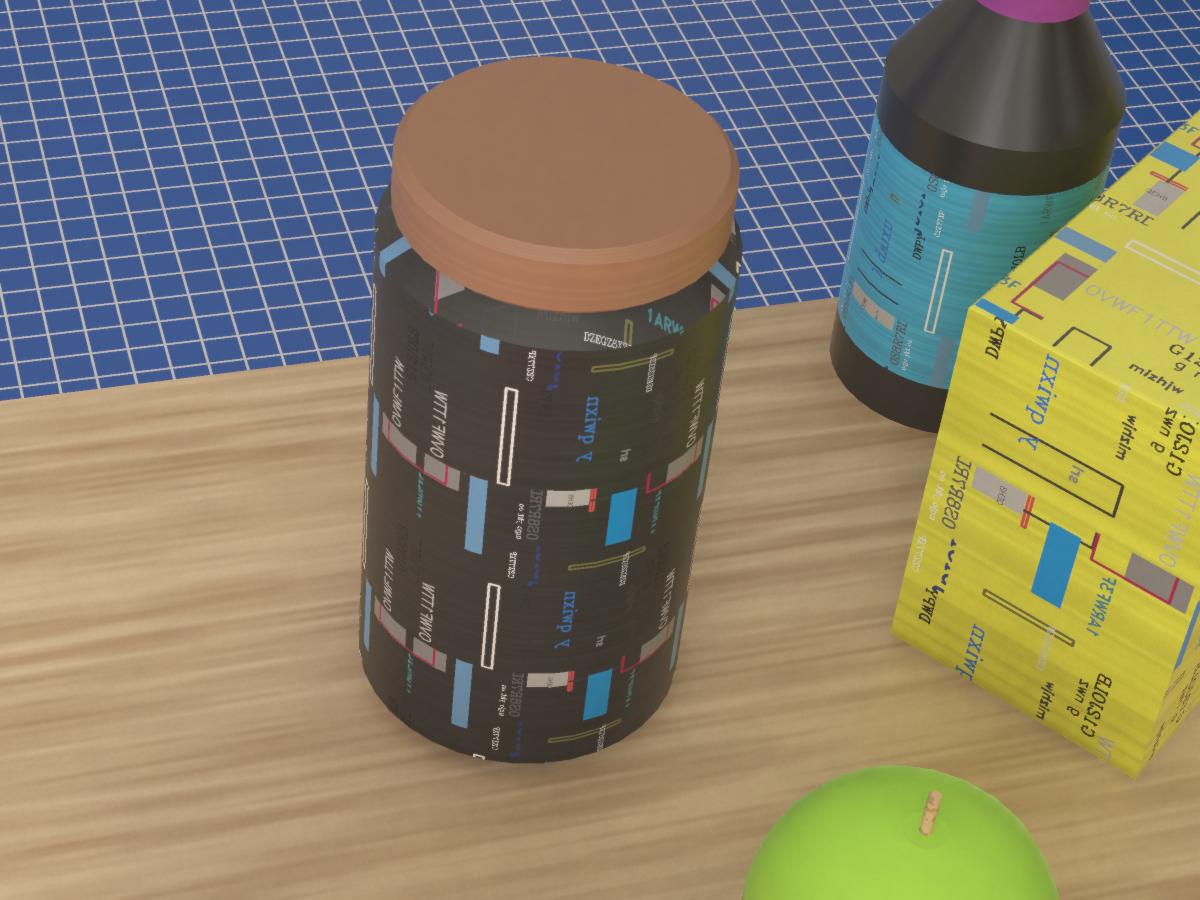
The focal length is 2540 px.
[request] How much distance separates the camera from the jar at (542, 402)?
[reply] around 47.8 cm
[request] Need to know if the point at (137, 879) is further from the camera than the point at (21, 500). Answer yes or no.
[reply] no
[request] Say the depth of the point at (638, 579).
[reply] around 52.0 cm
[request] Is the point at (364, 430) nearer to the camera than the point at (1035, 271), or the other way round?
[reply] the point at (1035, 271)
[request] How far from the camera would you say the point at (533, 65) is?
[reply] around 50.3 cm
[request] Find the distance between the point at (152, 779) and the camera.
[reply] around 54.3 cm
